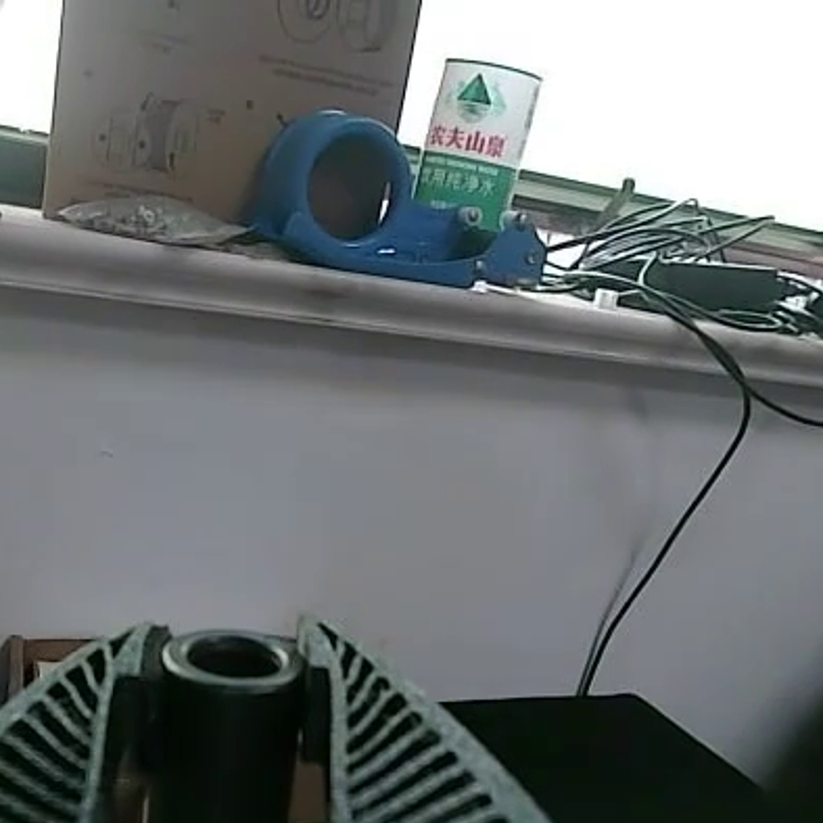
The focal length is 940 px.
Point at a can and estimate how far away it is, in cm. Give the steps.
Location: (483, 143)
Edges: (428, 132), (524, 155)
Size in the image = √((524 - 428)² + (155 - 132)²) = 99 px
Physical size ≈ 5.6 cm
Distance = focal length · physical size / size in the image = 940 · 5.6 / 99 = 53.2 cm
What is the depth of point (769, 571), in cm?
67.9
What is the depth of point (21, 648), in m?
0.50
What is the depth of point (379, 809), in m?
0.10
